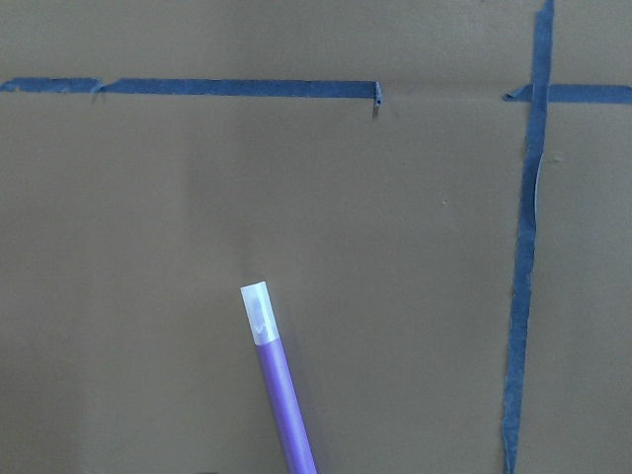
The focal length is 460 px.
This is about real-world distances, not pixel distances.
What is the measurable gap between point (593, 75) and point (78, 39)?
319 mm

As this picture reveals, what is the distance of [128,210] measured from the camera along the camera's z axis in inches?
11.72

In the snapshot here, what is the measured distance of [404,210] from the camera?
0.269 metres

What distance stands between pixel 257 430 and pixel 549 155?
23.8 centimetres

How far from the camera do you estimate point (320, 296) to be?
0.278 metres

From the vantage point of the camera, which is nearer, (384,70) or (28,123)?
(384,70)

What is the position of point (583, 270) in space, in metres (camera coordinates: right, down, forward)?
(0.148, 0.019, 0.253)

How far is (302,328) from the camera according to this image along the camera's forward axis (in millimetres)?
279

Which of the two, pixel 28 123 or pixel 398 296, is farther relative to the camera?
pixel 28 123

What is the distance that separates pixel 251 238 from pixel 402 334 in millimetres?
108

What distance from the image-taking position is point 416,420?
269 millimetres

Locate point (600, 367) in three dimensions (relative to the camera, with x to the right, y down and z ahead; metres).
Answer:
(0.157, 0.073, 0.252)

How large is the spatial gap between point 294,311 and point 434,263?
88mm

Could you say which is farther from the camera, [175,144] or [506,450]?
[175,144]

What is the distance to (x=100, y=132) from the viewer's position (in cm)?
30.1

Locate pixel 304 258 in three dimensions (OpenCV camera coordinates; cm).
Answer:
(-0.8, 1.4, 27.9)

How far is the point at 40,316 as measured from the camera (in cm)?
30.9

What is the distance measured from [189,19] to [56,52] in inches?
3.78

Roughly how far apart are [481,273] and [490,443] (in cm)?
9.9

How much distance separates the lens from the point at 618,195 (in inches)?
9.84

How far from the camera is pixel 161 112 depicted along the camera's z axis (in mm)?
294
